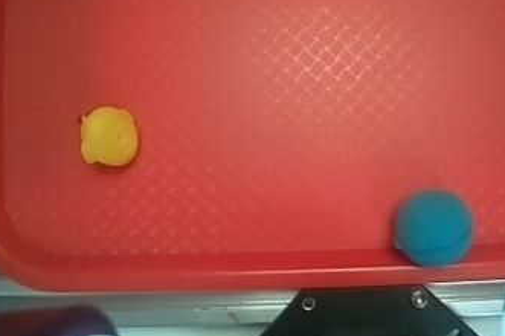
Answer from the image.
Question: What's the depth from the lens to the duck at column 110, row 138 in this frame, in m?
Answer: 0.268 m

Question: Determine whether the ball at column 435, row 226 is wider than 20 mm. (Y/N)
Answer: Y

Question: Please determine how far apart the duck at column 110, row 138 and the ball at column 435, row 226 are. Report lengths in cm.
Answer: 17.8 cm

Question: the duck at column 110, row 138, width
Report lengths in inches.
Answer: 1.2 in

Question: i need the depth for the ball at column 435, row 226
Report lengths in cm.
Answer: 26.0 cm

